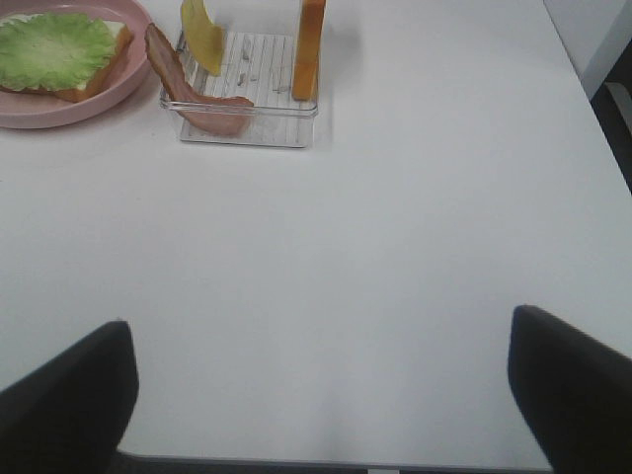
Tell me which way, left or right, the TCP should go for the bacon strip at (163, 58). It's left for the bacon strip at (163, 58).
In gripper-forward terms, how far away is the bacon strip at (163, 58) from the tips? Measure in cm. Roughly 33.2 cm ahead of the tips.
